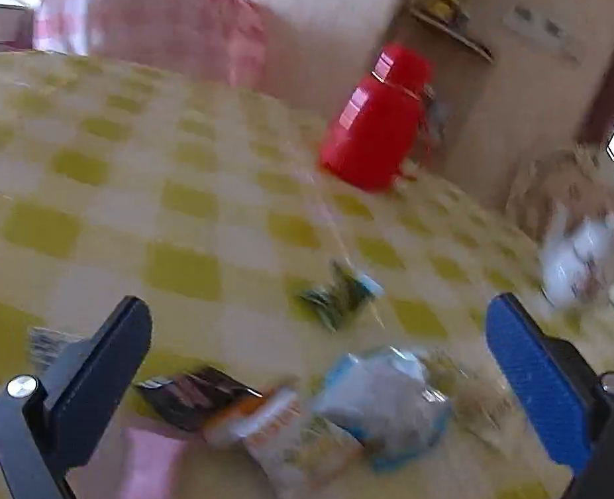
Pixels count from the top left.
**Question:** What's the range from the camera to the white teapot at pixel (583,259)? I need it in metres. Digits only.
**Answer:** 0.514

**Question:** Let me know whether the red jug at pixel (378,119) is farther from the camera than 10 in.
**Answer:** Yep.

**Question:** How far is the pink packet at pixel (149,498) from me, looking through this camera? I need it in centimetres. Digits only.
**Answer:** 12.5

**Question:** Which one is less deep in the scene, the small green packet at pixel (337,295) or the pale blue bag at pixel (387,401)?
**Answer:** pale blue bag

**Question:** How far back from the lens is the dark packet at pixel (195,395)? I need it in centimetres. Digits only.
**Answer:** 18.9

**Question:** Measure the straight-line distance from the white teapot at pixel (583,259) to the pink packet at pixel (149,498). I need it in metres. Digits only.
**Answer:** 0.614

